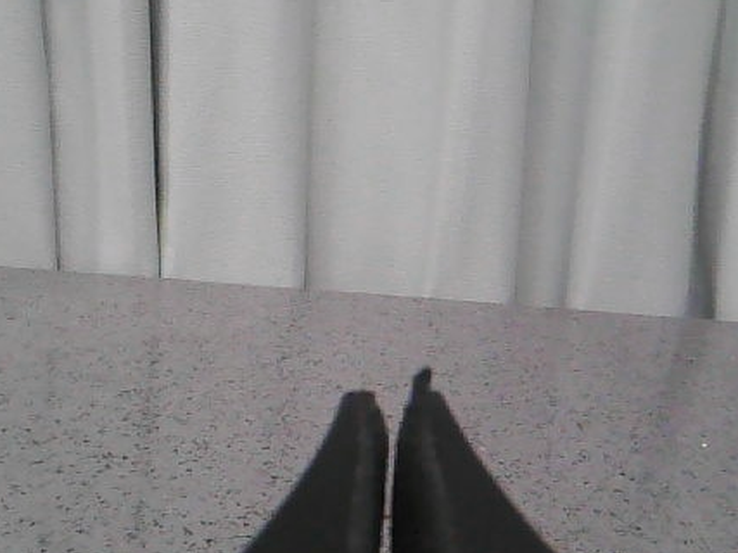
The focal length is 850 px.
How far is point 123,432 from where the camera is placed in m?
0.429

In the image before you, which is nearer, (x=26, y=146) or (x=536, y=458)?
(x=536, y=458)

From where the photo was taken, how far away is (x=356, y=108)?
2.044 feet

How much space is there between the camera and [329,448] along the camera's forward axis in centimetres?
9.6

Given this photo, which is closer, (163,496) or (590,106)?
(163,496)

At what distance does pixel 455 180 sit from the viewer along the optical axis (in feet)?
1.963

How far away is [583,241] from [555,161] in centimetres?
6.3

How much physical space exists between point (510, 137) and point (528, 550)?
54.0 cm

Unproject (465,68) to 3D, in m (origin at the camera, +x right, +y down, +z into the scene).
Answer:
(0.066, -0.141, 0.566)

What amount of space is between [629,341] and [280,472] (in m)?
0.293

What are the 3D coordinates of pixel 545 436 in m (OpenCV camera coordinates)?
(0.093, 0.083, 0.453)

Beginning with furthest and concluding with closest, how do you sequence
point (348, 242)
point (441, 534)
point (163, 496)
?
point (348, 242), point (163, 496), point (441, 534)

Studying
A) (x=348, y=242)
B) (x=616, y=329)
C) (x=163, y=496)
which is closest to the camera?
(x=163, y=496)

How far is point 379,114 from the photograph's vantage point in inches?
24.43

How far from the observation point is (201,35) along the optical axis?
0.586 metres

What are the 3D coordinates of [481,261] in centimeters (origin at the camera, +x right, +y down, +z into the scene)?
(8.3, -1.1, 62.9)

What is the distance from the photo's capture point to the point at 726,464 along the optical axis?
17.29 inches

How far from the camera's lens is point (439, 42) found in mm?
595

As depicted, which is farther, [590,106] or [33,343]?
[590,106]

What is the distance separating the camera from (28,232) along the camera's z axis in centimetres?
63.9

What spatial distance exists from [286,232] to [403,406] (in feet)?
1.744

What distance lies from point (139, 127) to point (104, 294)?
0.396 ft

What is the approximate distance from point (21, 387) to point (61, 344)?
58 millimetres
